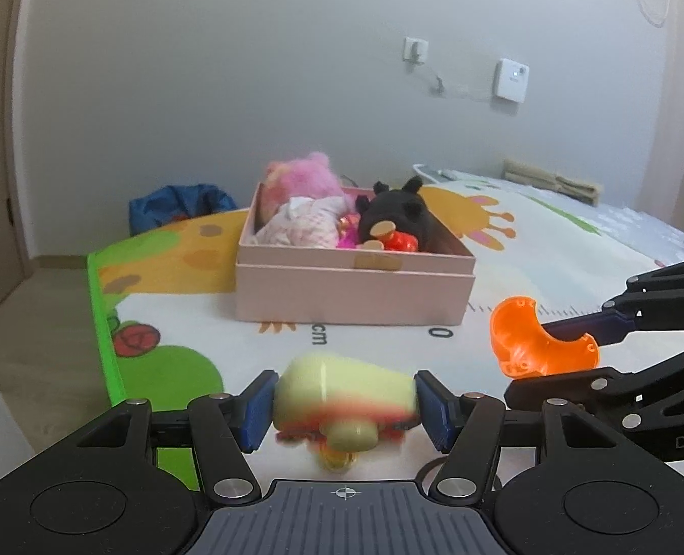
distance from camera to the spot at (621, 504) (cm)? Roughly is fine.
4 cm.
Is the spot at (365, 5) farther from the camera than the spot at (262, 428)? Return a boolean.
True
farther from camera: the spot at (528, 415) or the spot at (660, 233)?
The spot at (660, 233).
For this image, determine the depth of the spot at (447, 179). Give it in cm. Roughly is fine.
112 cm.
